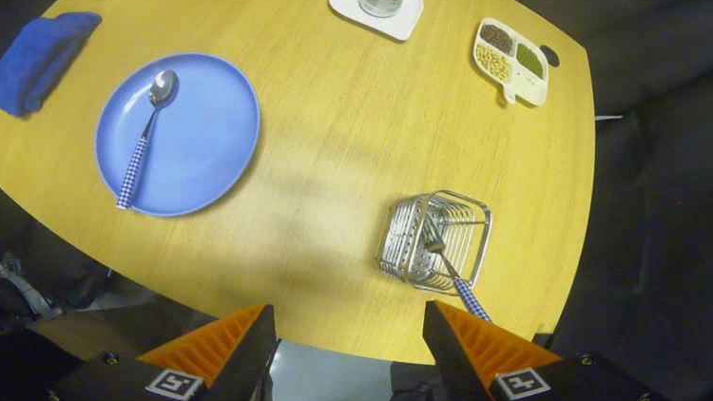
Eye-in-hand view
is the spot at pixel (190,303) further away than 20 cm from cam
Reply YES or NO.
YES
is the spot at pixel (572,268) further away than 20 cm from cam
Reply YES or NO.
YES
is the white square coaster @ (348,0) further away than 20 cm from cam
Reply YES or NO.
YES
